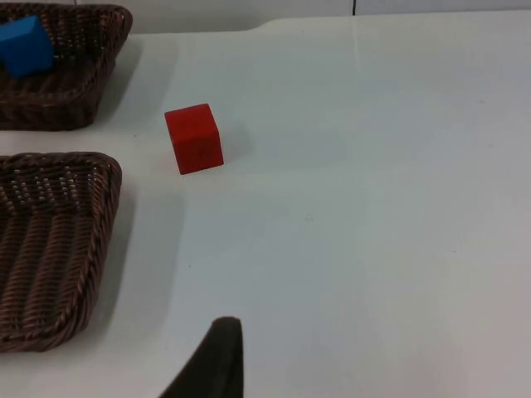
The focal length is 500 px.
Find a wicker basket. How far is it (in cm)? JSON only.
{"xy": [58, 196], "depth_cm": 49.5}
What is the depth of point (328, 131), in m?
0.578
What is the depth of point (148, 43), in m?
0.716
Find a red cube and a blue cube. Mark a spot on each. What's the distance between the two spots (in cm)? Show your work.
Red cube: at (194, 134), depth ≈ 51.4 cm
Blue cube: at (26, 47), depth ≈ 61.9 cm
Gap in the image plane ≈ 24.9 cm
Depth gap = 61.9 - 51.4 = 10.5 cm
Total distance = sqrt(gap in the image plane^2 + depth gap^2) = sqrt(24.9^2 + 10.5^2) = 27.0 cm
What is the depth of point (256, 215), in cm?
50.4
